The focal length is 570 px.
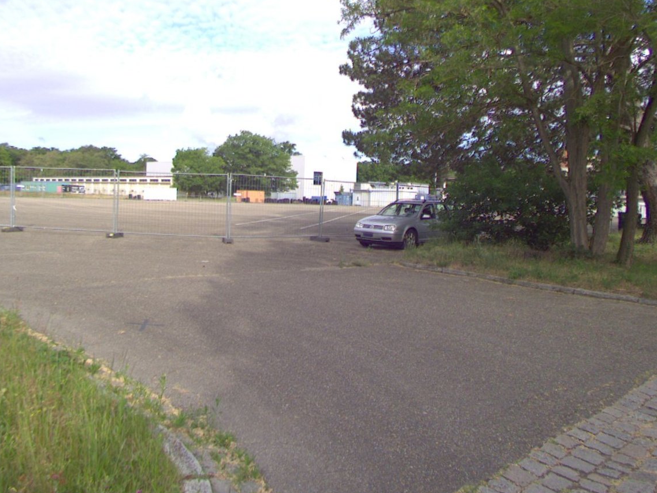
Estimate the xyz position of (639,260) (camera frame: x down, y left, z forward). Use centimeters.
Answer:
(30, -752, 1500)

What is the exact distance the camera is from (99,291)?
809 cm

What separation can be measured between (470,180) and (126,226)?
1299 cm

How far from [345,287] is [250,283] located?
1.54 m

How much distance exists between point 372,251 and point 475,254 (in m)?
3.65

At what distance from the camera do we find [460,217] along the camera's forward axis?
15.1 metres

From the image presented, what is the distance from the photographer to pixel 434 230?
58.4 feet

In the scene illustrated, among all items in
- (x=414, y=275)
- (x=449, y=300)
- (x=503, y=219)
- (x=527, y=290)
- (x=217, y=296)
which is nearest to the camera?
(x=217, y=296)

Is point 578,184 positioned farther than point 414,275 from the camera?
Yes

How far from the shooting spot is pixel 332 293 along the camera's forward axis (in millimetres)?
8640

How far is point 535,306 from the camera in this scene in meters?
8.80

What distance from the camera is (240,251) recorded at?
1435 centimetres

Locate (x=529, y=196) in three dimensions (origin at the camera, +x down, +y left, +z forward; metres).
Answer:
(-1.15, -4.62, 13.93)

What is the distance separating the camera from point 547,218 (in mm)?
14682

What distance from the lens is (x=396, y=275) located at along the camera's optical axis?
37.5 ft

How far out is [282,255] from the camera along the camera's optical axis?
557 inches

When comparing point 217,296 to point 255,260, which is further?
point 255,260

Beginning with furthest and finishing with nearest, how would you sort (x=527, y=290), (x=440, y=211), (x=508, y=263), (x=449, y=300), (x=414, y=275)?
(x=440, y=211) > (x=508, y=263) > (x=414, y=275) > (x=527, y=290) > (x=449, y=300)

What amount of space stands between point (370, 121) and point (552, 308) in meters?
13.9

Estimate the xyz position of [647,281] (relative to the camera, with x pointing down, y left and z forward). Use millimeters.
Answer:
(558, -5561, 10855)

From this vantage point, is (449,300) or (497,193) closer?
(449,300)

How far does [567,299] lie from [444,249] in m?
4.39

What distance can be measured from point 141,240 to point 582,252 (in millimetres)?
11090
